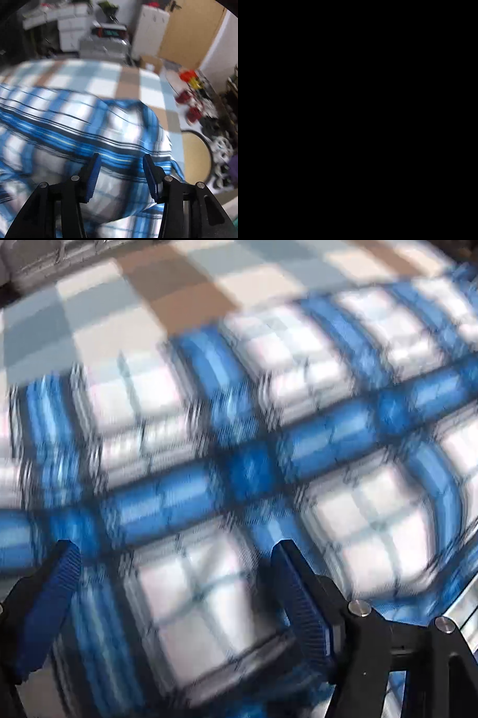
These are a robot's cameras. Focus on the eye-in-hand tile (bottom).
Which one is closer to the lens, pixel (374, 656) or pixel (95, 242), in this image? Reply in plain English.
Pixel (374, 656), by the look of it.

Which one is closer to the lens, pixel (400, 251) or pixel (36, 594), in this image? Reply in plain English.
Pixel (36, 594), by the look of it.

From this vantage point, how far off is pixel (16, 615)? Use centimeters. Reply in plain English.
I'd say 6.2 cm.

Measure the straight-line distance from pixel (16, 615) to pixel (31, 612). Use centimeters. Reply in plain English.
Somewhere around 0.4 cm.

Could you estimate how far pixel (31, 612) is from the camera? Use centimeters. Reply in plain English.
Depth: 6.5 cm.

What depth does the camera see pixel (371, 659) at? Use centimeters. Reply in plain English.
Approximately 6.2 cm.

